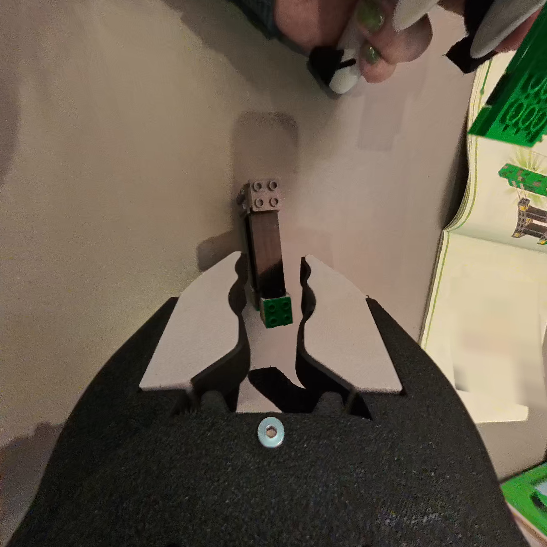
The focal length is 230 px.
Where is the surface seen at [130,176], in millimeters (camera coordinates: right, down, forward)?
(-93, -63, 150)

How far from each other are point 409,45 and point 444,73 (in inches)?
4.69

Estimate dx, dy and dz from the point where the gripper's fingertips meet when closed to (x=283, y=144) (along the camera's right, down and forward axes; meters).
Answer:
(0.007, -0.086, 0.028)

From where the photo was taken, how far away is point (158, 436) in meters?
0.049

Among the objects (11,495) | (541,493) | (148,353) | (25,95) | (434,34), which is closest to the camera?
(148,353)

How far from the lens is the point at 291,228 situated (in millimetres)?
181

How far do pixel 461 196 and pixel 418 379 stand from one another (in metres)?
0.229

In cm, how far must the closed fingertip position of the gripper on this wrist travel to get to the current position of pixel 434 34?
23.3

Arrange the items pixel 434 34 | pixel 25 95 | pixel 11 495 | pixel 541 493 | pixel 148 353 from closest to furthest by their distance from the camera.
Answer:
pixel 148 353
pixel 25 95
pixel 11 495
pixel 434 34
pixel 541 493

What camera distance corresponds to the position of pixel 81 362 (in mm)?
156

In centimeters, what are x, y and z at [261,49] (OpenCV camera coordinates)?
(-0.8, -15.6, 15.9)

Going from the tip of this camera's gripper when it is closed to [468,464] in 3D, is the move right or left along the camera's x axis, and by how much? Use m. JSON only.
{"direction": "right", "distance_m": 0.041}

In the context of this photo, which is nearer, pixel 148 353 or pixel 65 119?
pixel 148 353

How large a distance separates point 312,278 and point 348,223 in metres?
0.108

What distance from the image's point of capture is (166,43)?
0.477 ft

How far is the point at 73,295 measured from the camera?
0.150 metres

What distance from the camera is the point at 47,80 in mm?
133

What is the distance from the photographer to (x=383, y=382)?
2.49 inches

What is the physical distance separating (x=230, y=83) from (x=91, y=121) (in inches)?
3.60

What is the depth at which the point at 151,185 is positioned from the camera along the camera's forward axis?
0.153m

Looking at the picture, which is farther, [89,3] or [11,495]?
[11,495]

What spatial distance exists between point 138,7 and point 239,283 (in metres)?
0.183

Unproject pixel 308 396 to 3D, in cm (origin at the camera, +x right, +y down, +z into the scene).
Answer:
(3.1, 10.6, 19.8)

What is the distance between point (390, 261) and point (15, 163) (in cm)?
27.2

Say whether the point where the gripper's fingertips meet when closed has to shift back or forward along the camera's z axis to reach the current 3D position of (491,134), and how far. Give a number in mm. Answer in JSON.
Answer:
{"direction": "back", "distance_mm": 66}

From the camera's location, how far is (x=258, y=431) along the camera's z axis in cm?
5.0

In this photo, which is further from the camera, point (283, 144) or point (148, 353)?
point (283, 144)
